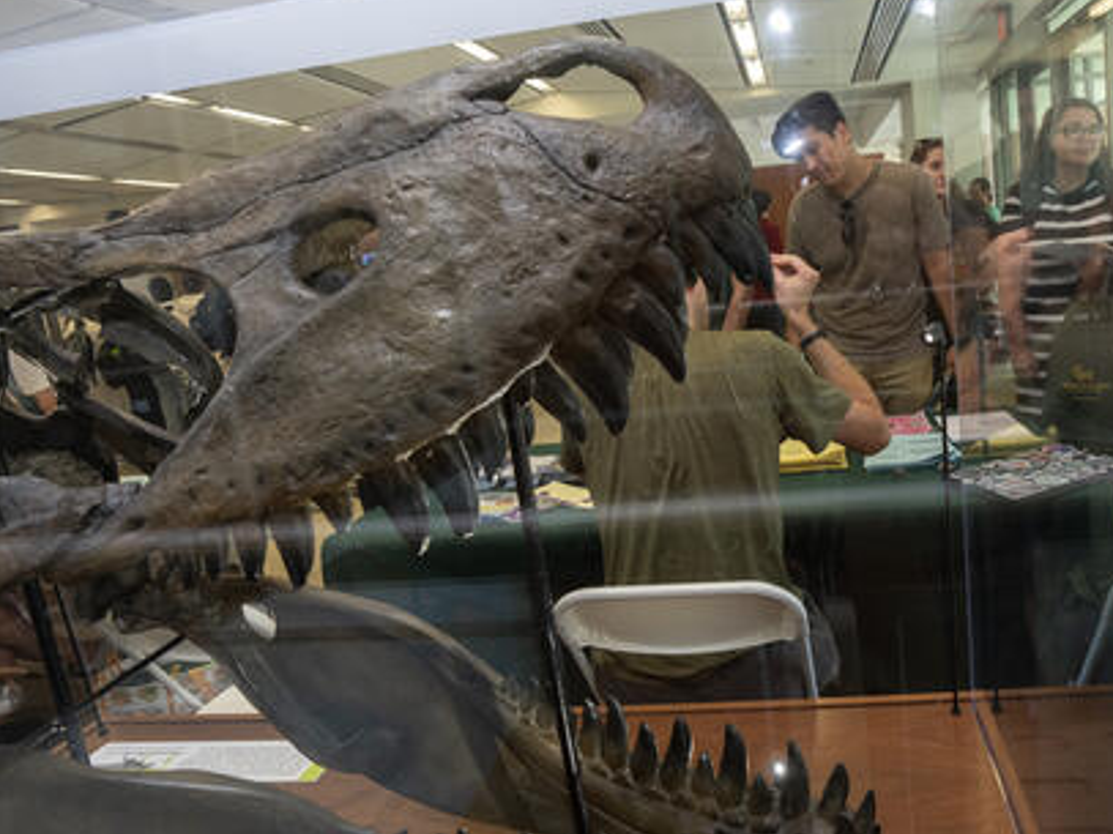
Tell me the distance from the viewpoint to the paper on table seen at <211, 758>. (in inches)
Around 53.3 in
